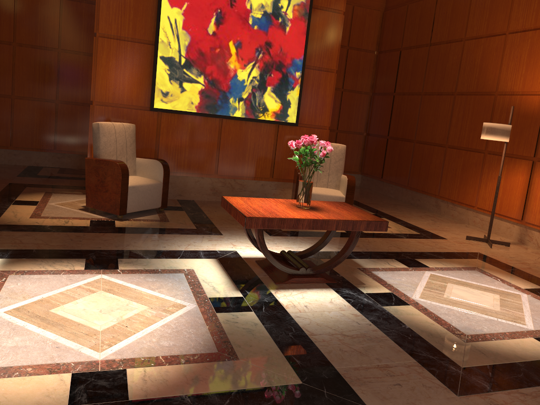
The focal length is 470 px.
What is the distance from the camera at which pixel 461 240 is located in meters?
5.67

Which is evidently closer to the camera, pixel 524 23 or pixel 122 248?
pixel 122 248

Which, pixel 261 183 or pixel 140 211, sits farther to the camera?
pixel 261 183

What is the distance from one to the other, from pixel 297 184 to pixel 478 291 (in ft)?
8.24

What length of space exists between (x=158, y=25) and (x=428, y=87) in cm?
445

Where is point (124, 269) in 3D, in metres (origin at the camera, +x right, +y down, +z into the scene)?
(-1.08, 0.64, 3.46)

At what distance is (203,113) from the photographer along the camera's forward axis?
19.8 ft

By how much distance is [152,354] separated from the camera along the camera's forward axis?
2350 millimetres

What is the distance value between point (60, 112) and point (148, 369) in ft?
20.7

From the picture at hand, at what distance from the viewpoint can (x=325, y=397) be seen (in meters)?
2.15

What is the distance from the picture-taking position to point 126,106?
19.0 feet

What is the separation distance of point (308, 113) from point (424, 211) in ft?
8.44

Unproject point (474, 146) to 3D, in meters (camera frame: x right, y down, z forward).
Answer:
(2.91, -0.53, 6.66)

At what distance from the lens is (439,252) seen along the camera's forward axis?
5000 mm

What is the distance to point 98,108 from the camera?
5661 millimetres

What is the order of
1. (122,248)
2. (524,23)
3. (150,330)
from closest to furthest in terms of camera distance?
(150,330), (122,248), (524,23)

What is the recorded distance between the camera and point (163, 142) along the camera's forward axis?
19.6 feet

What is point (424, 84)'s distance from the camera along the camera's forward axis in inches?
308

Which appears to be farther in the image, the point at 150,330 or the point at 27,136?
the point at 27,136

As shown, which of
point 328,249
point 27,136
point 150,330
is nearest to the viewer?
point 150,330

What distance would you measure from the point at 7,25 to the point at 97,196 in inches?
154

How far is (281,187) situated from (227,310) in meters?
3.81

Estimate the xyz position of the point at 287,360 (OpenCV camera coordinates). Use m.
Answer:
(0.09, 0.92, 2.43)
